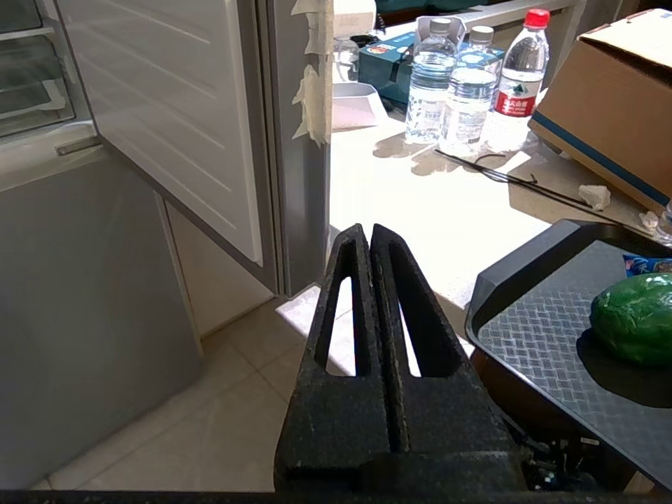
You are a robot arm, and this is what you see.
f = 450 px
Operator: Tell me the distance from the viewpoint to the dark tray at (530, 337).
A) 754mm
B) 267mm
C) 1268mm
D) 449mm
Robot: D
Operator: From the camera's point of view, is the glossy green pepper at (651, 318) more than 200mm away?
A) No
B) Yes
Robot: B
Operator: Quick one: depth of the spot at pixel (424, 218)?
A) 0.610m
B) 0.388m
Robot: A
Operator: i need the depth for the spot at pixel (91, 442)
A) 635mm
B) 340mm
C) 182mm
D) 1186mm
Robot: D
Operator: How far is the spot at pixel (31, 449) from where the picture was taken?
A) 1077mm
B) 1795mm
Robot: A
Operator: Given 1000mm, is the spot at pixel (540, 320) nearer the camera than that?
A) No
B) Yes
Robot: B
